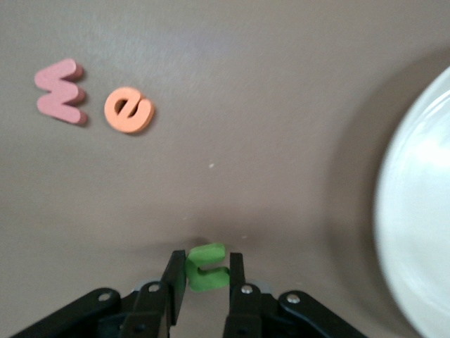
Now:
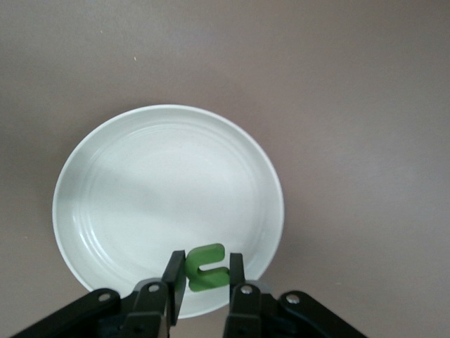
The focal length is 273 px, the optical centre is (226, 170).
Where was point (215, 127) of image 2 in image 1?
out of view
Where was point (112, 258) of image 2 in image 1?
[435, 293]
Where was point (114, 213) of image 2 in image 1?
[430, 220]
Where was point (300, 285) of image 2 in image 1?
out of view
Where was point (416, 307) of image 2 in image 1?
out of view
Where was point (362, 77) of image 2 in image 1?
out of view
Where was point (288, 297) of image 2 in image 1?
on the gripper
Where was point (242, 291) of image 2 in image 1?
on the gripper
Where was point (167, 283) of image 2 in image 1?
on the gripper
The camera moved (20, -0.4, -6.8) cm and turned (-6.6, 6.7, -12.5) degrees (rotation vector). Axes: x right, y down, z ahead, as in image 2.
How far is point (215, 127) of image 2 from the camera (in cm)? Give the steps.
Match in image 1: out of view, so can't triangulate
Depth by eye ≈ 23.5 cm
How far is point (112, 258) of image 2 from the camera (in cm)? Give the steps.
Match in image 1: (435, 293)
Lens distortion: small
Without the rotation = (435, 293) rotated by (6.6, -6.7, 12.5) degrees = (356, 284)
Parallax in x = 356 − 112 = 244 px
Pixels from centre = 356 − 226 = 130 px
Depth = (focal length × move right − pixels from centre × move ahead) / parallax = (273 × 20 − 130 × (-6.8)) / 244 = (5460 − (-884)) / 244 = 6344 / 244 = 26.0 cm
